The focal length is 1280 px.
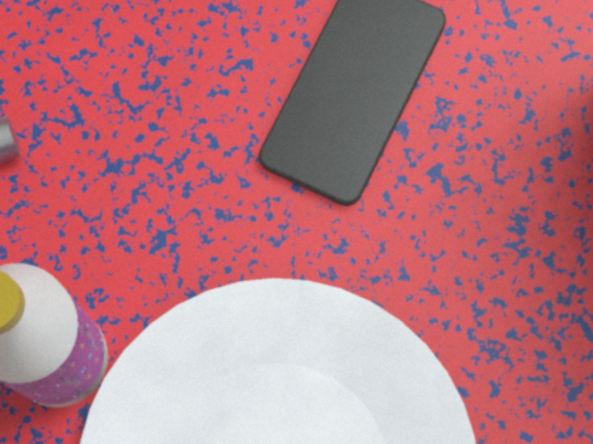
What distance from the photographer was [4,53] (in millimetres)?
828

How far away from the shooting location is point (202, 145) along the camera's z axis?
2.660 feet

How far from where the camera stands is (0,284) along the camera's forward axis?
603mm

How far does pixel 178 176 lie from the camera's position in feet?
2.642

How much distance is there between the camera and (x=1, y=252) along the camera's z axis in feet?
2.603

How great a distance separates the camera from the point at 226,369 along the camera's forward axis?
76.9cm

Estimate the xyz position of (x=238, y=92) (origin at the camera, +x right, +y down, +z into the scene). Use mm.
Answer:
(-37, -84, 820)

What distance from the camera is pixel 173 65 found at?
2.706 feet

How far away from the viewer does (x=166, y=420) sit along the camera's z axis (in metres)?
0.760

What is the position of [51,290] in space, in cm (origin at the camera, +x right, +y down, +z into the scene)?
(-12.5, 3.5, 64.7)

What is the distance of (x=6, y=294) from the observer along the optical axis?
1.973ft
